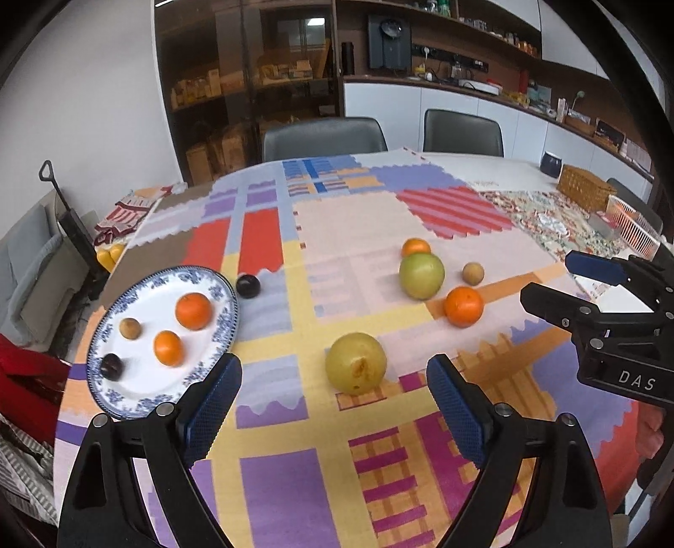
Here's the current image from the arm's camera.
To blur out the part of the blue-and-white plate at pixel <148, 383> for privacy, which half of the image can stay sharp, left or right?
Right
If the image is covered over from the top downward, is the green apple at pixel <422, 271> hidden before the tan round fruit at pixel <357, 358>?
Yes
